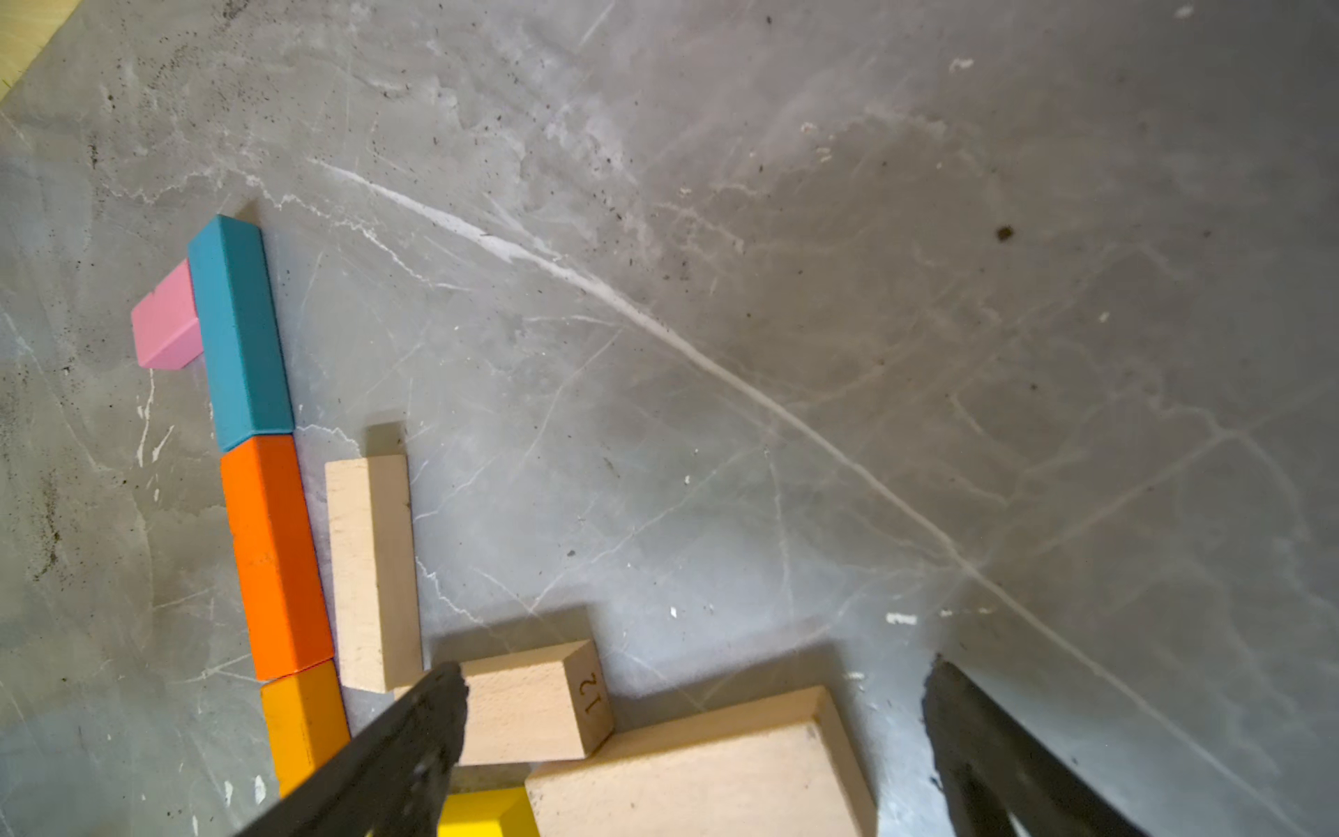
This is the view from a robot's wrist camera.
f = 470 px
Grasp planning: width of the blue block at pixel (230, 277) (cm)? No need to be exact. Use a full sentence. -> The breadth of the blue block at pixel (230, 277) is about 3 centimetres.
Give your best guess for how wide the orange block at pixel (262, 480) is. Measure in cm. No need to be exact. Use a full sentence. -> The width of the orange block at pixel (262, 480) is 3 centimetres.
Is the yellow block at pixel (495, 806) nearer to the camera than the orange block at pixel (262, 480), or the other way round? Use a full sentence. -> Between the yellow block at pixel (495, 806) and the orange block at pixel (262, 480), the nearer to the camera turns out to be the yellow block.
The blue block at pixel (230, 277) — depth (cm)? No need to be exact. Use a full sentence. -> In this image, the depth of the blue block at pixel (230, 277) is roughly 20 centimetres.
wondering how long the blue block at pixel (230, 277) is
Measure in cm. No need to be exact. Use a full sentence. -> Judging from the image, the blue block at pixel (230, 277) is about 9 centimetres long.
